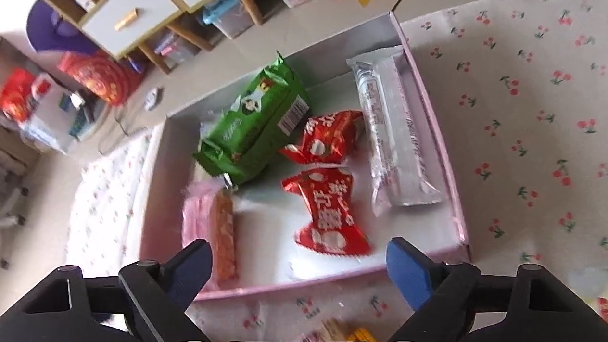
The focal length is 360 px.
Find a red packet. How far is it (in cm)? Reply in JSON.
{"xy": [328, 211], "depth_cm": 21.9}
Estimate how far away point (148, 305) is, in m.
0.070
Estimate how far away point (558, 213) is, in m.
0.173
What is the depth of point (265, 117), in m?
0.279
